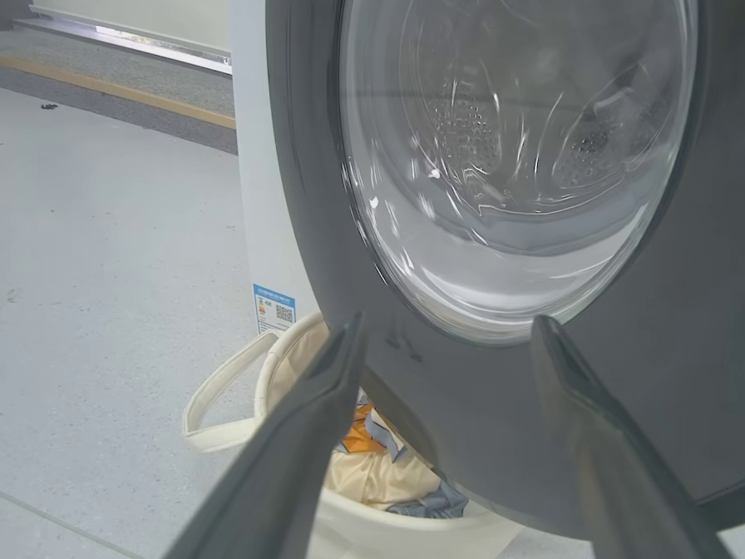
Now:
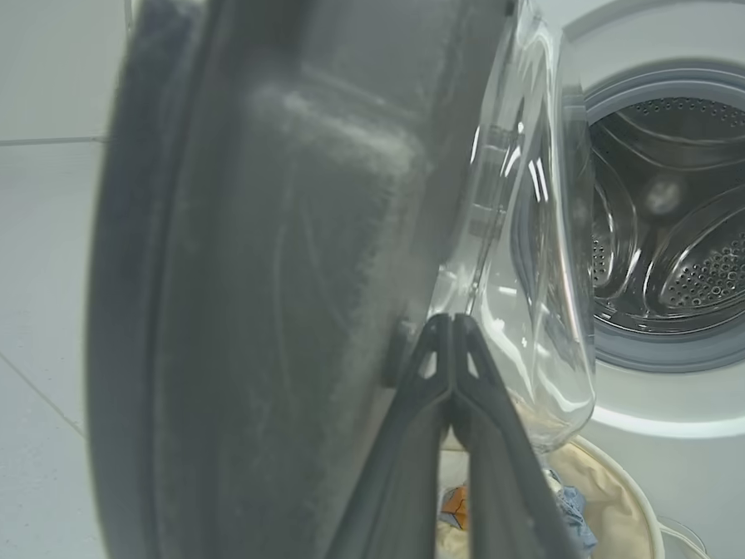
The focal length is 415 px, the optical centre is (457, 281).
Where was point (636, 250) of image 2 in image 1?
[523, 134]
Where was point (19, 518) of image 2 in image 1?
out of view
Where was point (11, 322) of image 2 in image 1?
out of view
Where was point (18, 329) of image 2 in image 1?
out of view
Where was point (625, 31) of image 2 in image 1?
out of view
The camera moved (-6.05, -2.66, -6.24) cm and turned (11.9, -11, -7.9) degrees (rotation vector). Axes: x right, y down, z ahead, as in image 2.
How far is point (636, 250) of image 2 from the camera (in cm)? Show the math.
Same point in image 1: (523, 134)
Lens distortion: small
Corrected for the turn = (523, 134) rotated by (-11.9, 11, 7.9) degrees = (617, 236)
Shift in x = 617 - 636 = -19 px
Pixels from centre = 617 - 457 = 160 px
Depth = (focal length * move right - pixels from centre * move ahead) / shift = (415 * (-6.05) - 160 * (-6.24)) / (-19) = (-2510.75 - (-998.4)) / (-19) = -1512.35 / (-19) = 79.6 cm
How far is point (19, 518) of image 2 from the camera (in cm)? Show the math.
Same point in image 1: out of view, so can't triangulate
Depth ~ 46.8 cm
